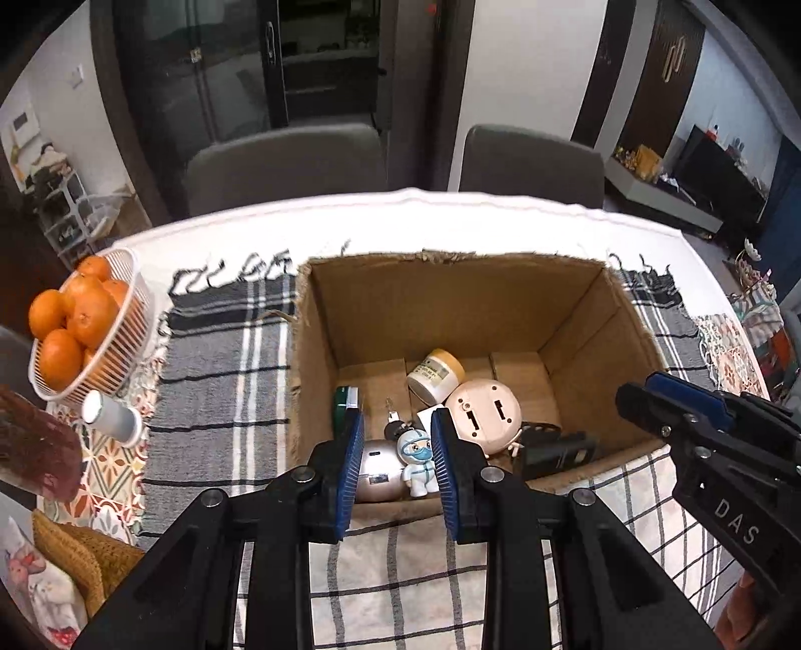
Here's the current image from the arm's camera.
**Question:** Please say whether the yellow-lidded jar is narrow enough for gripper fingers that open to 2 centimetres. Return a boolean.
**Answer:** false

**Question:** Toward the masked medic figurine in the image: is the open cardboard box @ (451, 305) moved up or down?
**Answer:** down

**Question:** Take the open cardboard box @ (451, 305) as the reference point: in the frame, is the pink round clock up or down from it?
**Answer:** down

